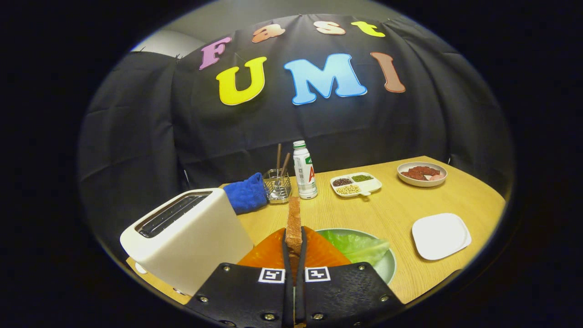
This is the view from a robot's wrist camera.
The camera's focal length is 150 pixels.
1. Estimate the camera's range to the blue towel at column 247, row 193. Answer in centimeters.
approx. 44.4 cm
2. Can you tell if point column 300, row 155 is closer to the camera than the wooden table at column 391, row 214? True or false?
false
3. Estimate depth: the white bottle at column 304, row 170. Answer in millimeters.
approx. 451 mm
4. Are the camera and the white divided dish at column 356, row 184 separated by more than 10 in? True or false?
true
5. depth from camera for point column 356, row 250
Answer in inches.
approx. 7.9 in
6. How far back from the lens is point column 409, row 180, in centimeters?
approx. 39.9 cm
